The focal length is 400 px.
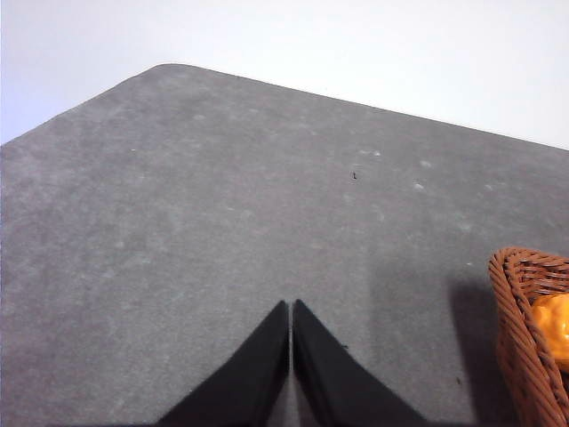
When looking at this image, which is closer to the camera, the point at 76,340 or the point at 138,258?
the point at 76,340

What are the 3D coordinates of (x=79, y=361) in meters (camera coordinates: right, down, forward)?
(-0.121, 0.083, 0.226)

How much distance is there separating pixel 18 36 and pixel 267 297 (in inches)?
30.29

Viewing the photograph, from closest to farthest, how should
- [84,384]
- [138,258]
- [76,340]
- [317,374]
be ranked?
[317,374], [84,384], [76,340], [138,258]

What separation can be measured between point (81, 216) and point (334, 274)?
0.211m

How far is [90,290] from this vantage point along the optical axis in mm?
269

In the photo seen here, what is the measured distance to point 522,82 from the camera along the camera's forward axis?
2.224 ft

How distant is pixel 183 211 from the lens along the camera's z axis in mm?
362

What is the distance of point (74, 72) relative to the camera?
0.768 meters

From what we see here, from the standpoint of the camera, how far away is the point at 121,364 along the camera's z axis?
0.756 ft

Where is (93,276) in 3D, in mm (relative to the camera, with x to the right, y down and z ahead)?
(-139, 44, 280)

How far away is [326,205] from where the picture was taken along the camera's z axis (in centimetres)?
41.7

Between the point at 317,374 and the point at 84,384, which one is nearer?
the point at 317,374

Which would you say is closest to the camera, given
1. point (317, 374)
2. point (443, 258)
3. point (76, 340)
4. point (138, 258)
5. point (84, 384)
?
point (317, 374)

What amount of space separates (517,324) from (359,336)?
10.0 cm

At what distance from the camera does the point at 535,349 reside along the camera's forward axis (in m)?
0.208

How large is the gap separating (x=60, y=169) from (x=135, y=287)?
0.574ft

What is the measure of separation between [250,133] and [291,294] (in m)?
0.287

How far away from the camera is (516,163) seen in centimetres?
61.6

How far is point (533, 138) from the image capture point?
2.381 feet

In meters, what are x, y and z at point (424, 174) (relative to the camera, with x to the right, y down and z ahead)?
(0.166, -0.049, 0.523)

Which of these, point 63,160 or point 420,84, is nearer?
point 63,160
